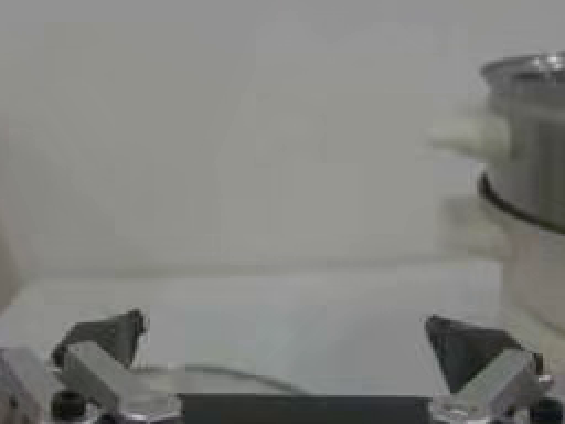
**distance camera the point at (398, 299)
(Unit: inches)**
26.7 in from the camera.

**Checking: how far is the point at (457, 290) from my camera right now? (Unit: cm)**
I'd estimate 68.4 cm.

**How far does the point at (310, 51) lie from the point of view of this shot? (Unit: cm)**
70.6 cm or so.

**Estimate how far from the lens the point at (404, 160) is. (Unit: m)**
Depth: 0.729 m.

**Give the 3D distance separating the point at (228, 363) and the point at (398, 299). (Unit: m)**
~0.178 m

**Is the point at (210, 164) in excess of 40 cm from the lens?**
yes

